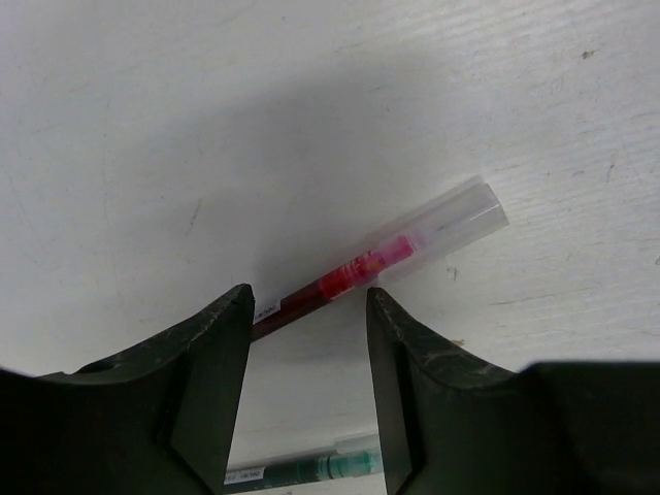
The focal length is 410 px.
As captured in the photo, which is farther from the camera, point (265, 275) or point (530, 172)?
point (265, 275)

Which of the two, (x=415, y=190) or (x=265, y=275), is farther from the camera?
(x=265, y=275)

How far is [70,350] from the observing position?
7.45 inches

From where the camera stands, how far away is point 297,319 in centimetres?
15.7

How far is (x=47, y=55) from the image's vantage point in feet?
0.45

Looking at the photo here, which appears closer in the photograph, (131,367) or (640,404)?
(640,404)

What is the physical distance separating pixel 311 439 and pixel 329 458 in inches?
0.46

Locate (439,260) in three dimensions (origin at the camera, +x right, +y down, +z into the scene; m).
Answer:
(0.041, 0.003, 0.141)

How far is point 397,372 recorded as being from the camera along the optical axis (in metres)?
0.09

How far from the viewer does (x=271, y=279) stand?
6.12 inches

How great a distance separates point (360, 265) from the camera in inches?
5.69

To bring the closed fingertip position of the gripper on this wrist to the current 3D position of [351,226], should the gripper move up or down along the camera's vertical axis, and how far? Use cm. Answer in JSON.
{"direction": "up", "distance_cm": 2.5}

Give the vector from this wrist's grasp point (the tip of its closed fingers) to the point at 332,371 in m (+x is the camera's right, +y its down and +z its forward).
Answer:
(0.010, 0.033, 0.017)

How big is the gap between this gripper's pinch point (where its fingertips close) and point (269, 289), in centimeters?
1.7

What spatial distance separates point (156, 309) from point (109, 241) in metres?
0.03

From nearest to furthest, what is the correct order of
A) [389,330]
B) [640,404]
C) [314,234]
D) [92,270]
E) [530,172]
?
[640,404] → [389,330] → [530,172] → [314,234] → [92,270]

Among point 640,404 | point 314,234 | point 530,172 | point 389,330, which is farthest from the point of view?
point 314,234

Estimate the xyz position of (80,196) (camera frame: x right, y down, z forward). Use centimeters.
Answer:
(-9.4, -2.1, 15.7)

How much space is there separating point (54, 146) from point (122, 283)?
58 millimetres

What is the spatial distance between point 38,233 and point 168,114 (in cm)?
8.2

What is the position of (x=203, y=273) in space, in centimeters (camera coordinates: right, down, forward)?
(-4.7, 0.9, 16.0)

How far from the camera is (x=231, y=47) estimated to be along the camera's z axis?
0.415 feet

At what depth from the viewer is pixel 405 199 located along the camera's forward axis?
0.442ft

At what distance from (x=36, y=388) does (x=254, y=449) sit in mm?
170

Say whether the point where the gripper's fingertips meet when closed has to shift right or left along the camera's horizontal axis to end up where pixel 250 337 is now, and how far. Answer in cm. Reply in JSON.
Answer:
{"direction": "left", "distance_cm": 2.1}

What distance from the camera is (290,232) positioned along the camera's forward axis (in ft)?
0.48

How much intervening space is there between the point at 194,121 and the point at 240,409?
12.6 centimetres
